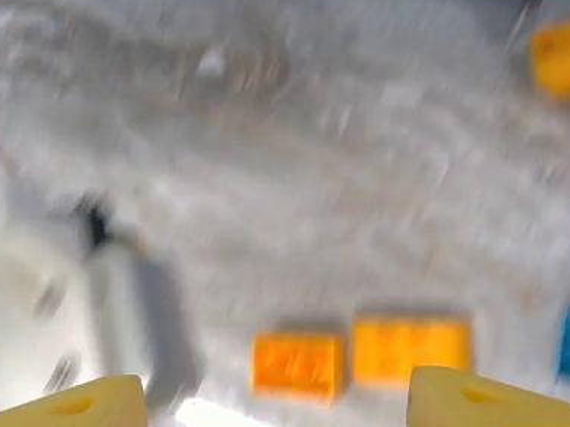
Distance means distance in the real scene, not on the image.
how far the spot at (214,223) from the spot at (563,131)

208 millimeters.

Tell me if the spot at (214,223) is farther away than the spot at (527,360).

Yes.

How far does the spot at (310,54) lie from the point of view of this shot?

362 millimeters.

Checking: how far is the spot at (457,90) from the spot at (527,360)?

145 millimeters.

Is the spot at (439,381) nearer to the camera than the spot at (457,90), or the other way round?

The spot at (439,381).

